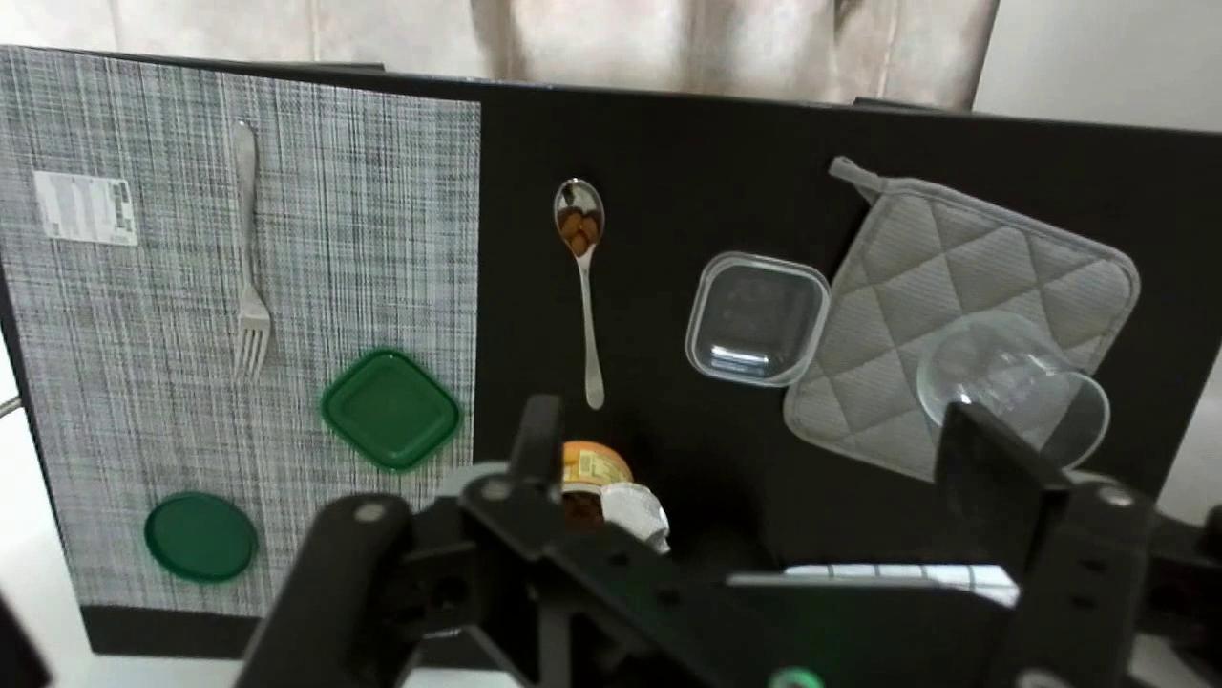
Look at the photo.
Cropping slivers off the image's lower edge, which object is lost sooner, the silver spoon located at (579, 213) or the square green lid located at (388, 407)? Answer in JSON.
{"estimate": "the square green lid"}
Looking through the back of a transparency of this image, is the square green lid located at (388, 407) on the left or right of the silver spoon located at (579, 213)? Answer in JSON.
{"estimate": "right"}
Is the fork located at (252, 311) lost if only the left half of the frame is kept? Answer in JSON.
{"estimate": "no"}
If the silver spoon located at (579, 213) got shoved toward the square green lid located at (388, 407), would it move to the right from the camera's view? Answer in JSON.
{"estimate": "no"}
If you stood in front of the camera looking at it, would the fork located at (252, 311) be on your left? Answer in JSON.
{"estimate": "no"}
